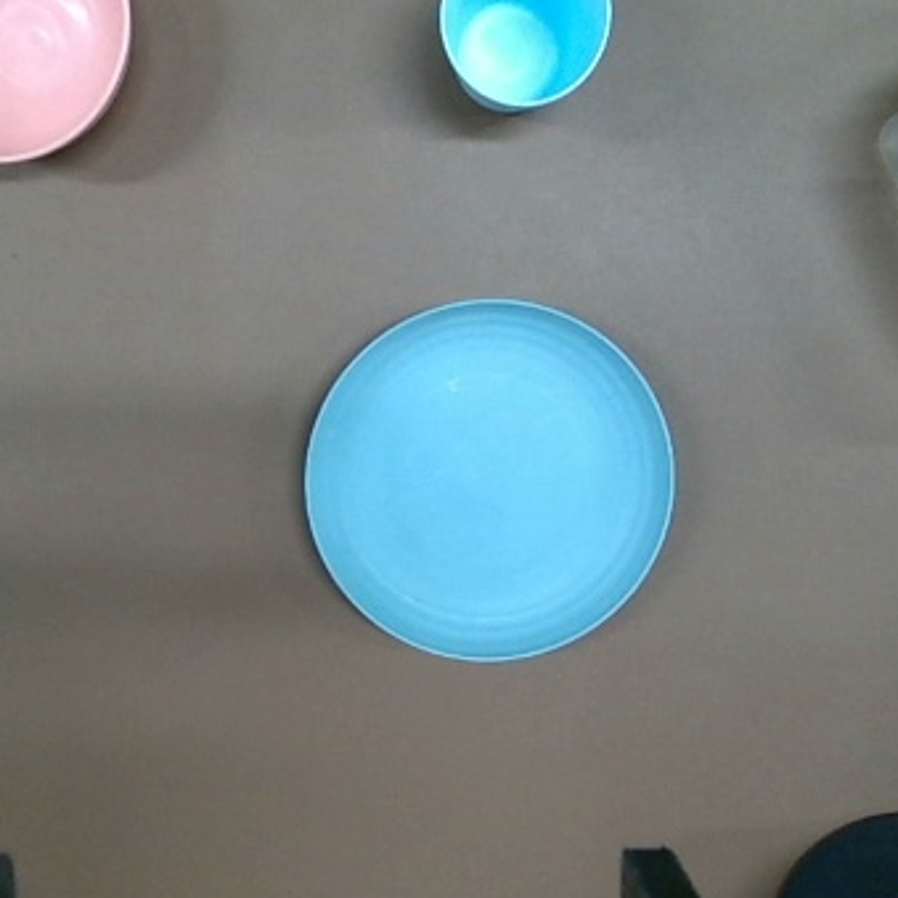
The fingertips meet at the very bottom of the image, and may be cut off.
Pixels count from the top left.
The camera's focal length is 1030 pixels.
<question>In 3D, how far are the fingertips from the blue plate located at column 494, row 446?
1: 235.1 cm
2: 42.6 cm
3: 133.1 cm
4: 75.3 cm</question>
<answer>2: 42.6 cm</answer>
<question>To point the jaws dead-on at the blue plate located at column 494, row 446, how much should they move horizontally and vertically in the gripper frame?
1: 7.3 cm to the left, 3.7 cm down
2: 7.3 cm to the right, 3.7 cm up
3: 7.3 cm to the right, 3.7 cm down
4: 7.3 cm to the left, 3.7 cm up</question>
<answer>2: 7.3 cm to the right, 3.7 cm up</answer>
